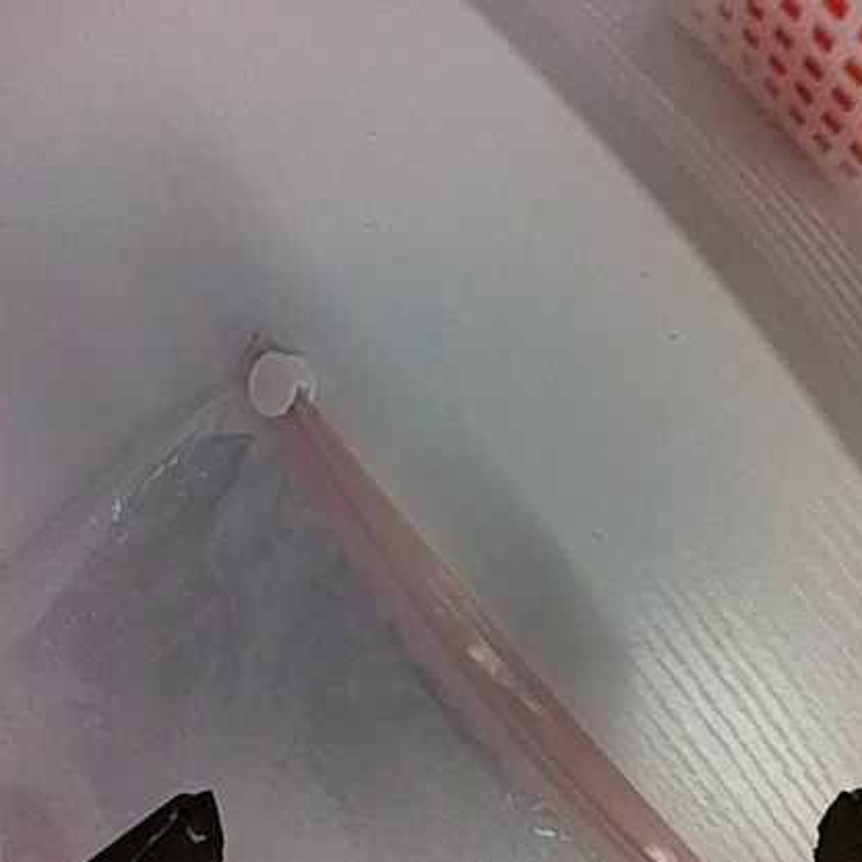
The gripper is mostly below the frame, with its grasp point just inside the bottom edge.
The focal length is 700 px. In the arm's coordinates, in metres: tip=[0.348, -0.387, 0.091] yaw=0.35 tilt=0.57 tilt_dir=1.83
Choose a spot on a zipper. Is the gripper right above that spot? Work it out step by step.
Zipper: at (478, 662)
Going straight down, the gripper lands at: (501, 729)
Error right in the picture ≈ -0.006 m
Error up in the picture ≈ 0.017 m
Picture right, in the arm's axes = (cos(yaw), sin(yaw)) = (cos(0.35), sin(0.35)) = (0.939, 0.343)
Picture up, in the arm's axes = (-sin(yaw), cos(yaw)) = (-0.343, 0.939)
Move = error right × picture right + error up × picture up = -0.006 × (0.939, 0.343) + 0.017 × (-0.343, 0.939) = (-0.011, 0.014) m
Target = tip + move = (0.348, -0.387) + (-0.011, 0.014) = (0.337, -0.373) m
Distance to move = √((-0.011)² + 0.014²) = 0.018 m
Lined up (within 0.02 m)? 0.018 < 0.02, so yes
